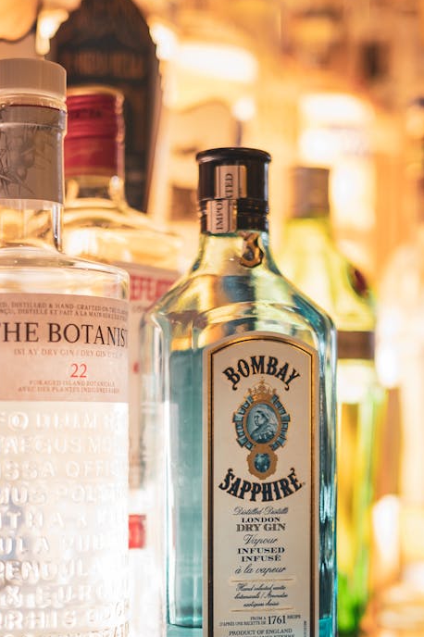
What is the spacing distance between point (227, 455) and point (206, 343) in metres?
0.05

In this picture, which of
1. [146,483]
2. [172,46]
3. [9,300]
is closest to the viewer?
[9,300]

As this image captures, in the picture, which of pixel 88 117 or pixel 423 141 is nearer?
pixel 88 117

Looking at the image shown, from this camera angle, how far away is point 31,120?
56cm

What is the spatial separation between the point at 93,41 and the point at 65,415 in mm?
322

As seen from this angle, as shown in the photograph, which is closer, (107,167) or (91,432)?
(91,432)

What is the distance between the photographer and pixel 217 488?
587 millimetres

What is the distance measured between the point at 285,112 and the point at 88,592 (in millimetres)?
625

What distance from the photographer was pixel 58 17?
0.80 meters

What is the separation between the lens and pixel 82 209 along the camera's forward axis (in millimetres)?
714

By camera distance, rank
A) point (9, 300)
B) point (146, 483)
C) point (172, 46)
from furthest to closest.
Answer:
1. point (172, 46)
2. point (146, 483)
3. point (9, 300)

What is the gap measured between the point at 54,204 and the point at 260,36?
51 cm

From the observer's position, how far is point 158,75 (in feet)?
2.71

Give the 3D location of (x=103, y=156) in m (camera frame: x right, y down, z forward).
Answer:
(-0.06, -0.09, 0.69)

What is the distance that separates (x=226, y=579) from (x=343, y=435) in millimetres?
302

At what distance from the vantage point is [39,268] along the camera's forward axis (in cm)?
57

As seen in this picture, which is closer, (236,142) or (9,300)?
(9,300)

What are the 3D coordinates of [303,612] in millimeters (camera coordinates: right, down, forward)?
(44, 142, 597)

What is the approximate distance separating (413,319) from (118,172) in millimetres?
387

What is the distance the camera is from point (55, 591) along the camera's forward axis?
0.55m

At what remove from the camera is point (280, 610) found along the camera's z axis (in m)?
0.59

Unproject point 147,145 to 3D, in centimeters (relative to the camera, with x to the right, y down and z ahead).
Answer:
(-4, -11, 82)

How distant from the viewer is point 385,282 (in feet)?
3.59
